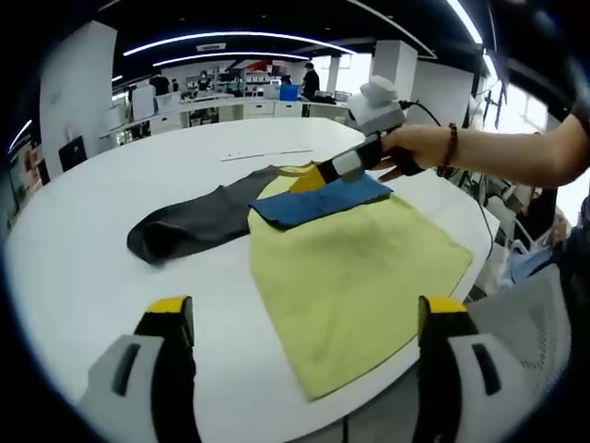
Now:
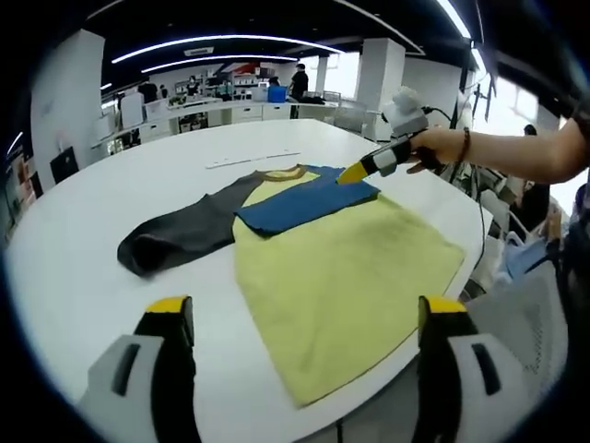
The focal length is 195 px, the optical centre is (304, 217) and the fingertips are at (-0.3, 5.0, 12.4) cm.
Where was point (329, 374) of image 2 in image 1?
[342, 366]
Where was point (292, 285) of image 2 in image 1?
[307, 278]
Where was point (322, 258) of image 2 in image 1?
[336, 253]
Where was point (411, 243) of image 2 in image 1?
[421, 242]
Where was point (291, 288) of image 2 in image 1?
[306, 281]
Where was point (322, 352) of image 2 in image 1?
[334, 344]
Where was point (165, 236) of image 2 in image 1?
[178, 224]
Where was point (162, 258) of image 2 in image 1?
[174, 246]
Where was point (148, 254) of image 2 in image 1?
[160, 241]
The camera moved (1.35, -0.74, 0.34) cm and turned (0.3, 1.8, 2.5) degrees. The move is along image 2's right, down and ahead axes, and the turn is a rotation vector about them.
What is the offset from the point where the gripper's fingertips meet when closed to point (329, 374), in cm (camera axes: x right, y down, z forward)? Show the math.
In image 1: (342, 366)
Lens distortion: too large to triangulate
Estimated depth ≈ 14.1 cm
Right of the camera ≈ 2.4 cm
Down from the camera ≈ 15.0 cm
From the fingertips = (right, down, depth) − fingertips = (2.4, 15.0, 14.1) − (-0.3, 5.0, 12.4) = (2.7, 10.0, 1.7) cm
If I closed now, would that point be between the fingertips? no
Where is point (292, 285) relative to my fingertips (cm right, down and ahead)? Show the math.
In image 1: (307, 278)
Lens distortion: small
Corrected for the turn = (307, 278) rotated by (-0.3, -1.8, -2.5) degrees = (304, 279)
Parallax in x = 304 − 292 = 12 px
Pixels from centre = 304 − 304 = 0 px
Depth = (focal length × move right − pixels from centre × move ahead) ÷ parallax = (195 × 1.35 − 0 × 0.34) ÷ 12 = (263.25 − 0) ÷ 12 = 263.25 ÷ 12 = 21.9 cm
Right of the camera ≈ -1.4 cm
Down from the camera ≈ 8.0 cm
From the fingertips = (right, down, depth) − fingertips = (-1.4, 8.0, 21.9) − (-0.3, 5.0, 12.4) = (-1.1, 3.0, 9.5) cm
If I closed now, would that point be between the fingertips? no
